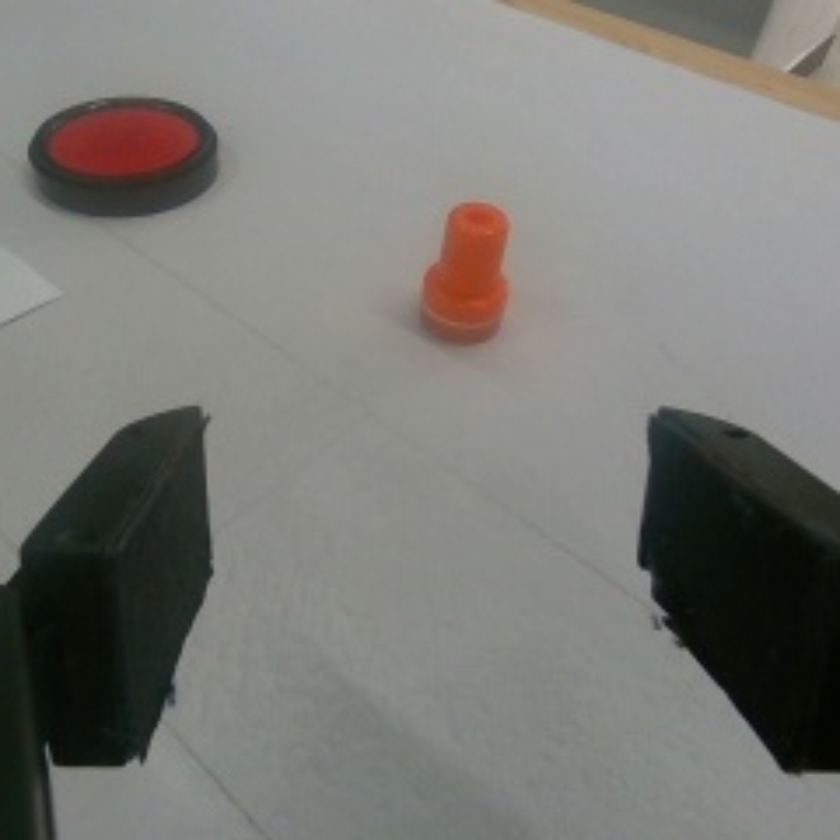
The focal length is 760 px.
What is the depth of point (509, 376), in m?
0.22
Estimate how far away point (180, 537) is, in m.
0.09
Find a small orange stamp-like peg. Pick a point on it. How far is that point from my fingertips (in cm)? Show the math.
Where the fingertips would meet: pixel (418, 477), depth ≈ 11.2 cm
Small orange stamp-like peg: pixel (467, 271), depth ≈ 21.9 cm
Forward = object depth − fingertip depth = 21.9 − 11.2 = 10.7 cm
Right of the fingertips ≈ 2.3 cm
Down from the fingertips ≈ -5.2 cm
Straight-line distance = √(forward² + right² + down²) = √(10.7² + 2.3² + (-5.2)²) = 12.1 cm
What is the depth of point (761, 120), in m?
0.35
